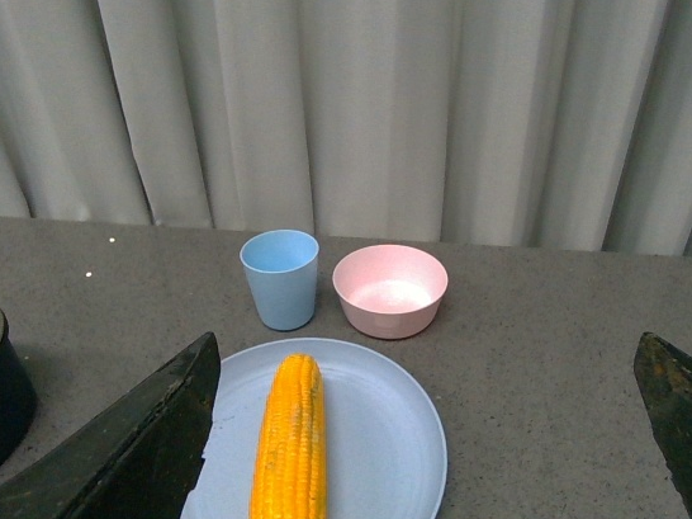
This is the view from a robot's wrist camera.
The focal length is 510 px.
I want to point straight at the corn at column 289, row 486. In my camera view, up or down? Answer: Down
How far do the fingertips need to slide left or right to match up with the corn at column 289, row 486? Answer: 6.1 centimetres to the left
According to the camera on the gripper, do we move up or down to point at the plate at column 388, row 459? Answer: Down
